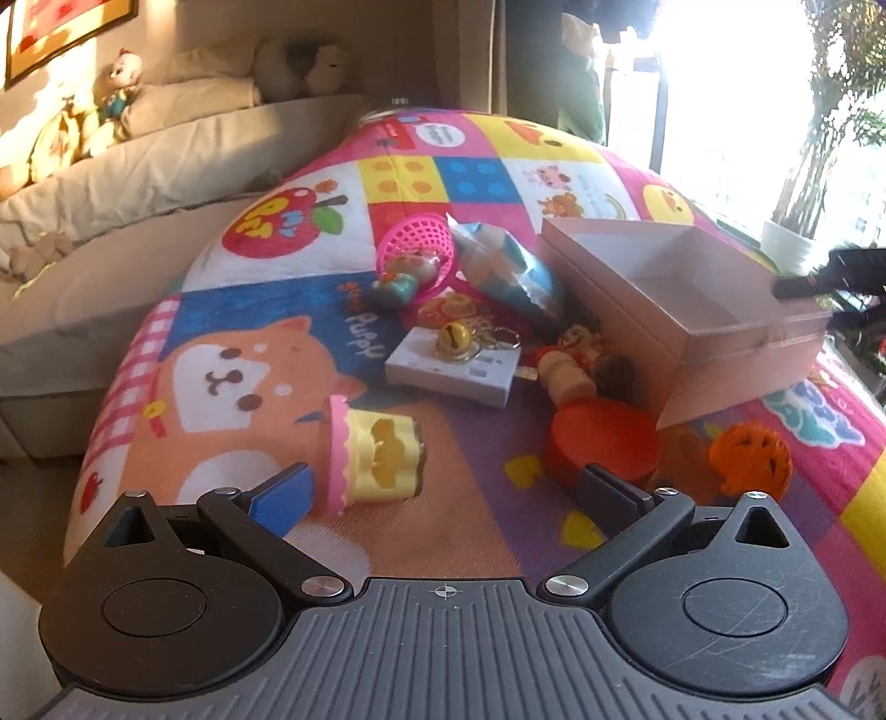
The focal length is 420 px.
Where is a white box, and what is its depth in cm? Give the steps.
Location: (484, 378)
Endpoints: (393, 352), (512, 379)
Apparent size = √((512 - 393)² + (379 - 352)²) = 122 px
Actual size ≈ 7.5 cm
Distance = focal length × actual size / apparent size = 420 × 7.5 / 122 = 25.8 cm
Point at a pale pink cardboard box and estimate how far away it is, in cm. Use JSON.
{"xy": [681, 301], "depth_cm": 36.1}
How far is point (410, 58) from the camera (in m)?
1.05
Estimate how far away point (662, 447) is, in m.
0.21
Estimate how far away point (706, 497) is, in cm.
18.2
